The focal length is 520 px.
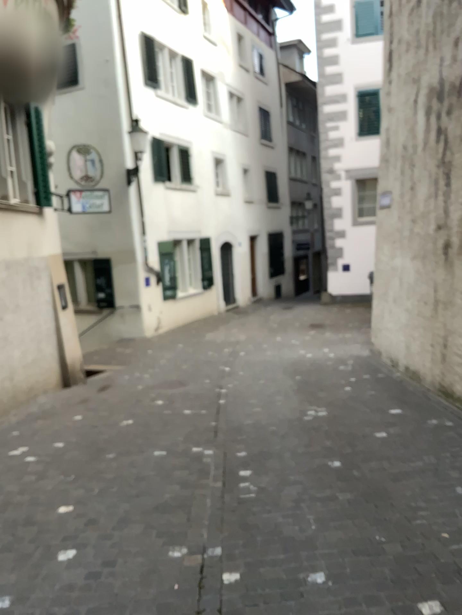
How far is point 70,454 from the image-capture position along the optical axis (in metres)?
4.59

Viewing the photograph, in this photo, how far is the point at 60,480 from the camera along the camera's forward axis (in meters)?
3.95

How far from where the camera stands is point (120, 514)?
3311 millimetres

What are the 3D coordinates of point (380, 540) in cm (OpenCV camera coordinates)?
(79, 127, 274)

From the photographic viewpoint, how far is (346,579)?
2.41 m

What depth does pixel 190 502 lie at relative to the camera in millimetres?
3465

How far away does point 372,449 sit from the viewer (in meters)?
4.21

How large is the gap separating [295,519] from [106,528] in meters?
1.14

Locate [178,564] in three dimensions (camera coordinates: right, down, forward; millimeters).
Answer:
(-268, 1362, 2672)

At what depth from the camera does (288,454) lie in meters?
4.28

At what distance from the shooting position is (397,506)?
3.13 metres

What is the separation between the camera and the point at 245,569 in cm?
258

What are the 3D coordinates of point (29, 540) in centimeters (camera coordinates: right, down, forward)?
(-116, 139, 299)

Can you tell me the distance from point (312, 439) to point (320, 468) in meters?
0.70
